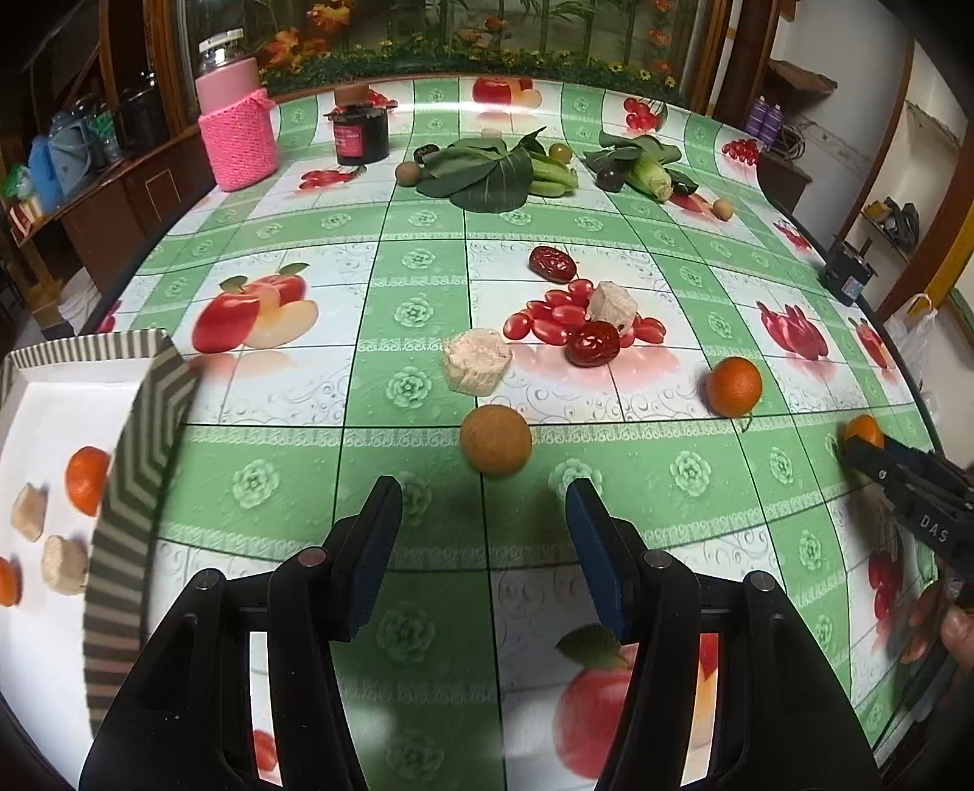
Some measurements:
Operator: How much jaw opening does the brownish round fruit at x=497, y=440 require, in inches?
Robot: 1.1 inches.
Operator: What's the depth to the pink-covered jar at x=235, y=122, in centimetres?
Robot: 23.1 centimetres.
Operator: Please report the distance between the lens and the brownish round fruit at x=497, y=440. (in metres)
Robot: 0.134 metres.
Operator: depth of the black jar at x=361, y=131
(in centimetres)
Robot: 28.5 centimetres.
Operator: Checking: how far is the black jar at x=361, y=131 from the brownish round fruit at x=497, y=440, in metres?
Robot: 0.337 metres.
